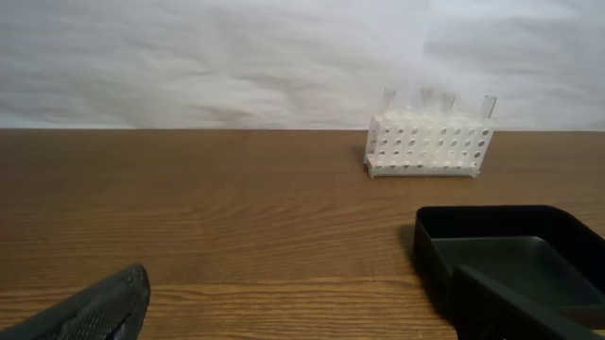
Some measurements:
Sweeping sideways from the photo's centre, which direction gets you to the white perforated plastic rack at pixel (429, 140) before you hit the edge, left or right?
a. left
b. right
Answer: b. right
Which way, left or right, should you tell someone standing behind the camera and facing the same way to turn so the black rectangular plastic tray at pixel (526, 244) is straight ahead?
a. left
b. right
Answer: b. right
Which of the image's two halves, left or right, should you print if you want the part of the black rectangular plastic tray at pixel (526, 244) out of the print?
a. left
b. right
Answer: a. left
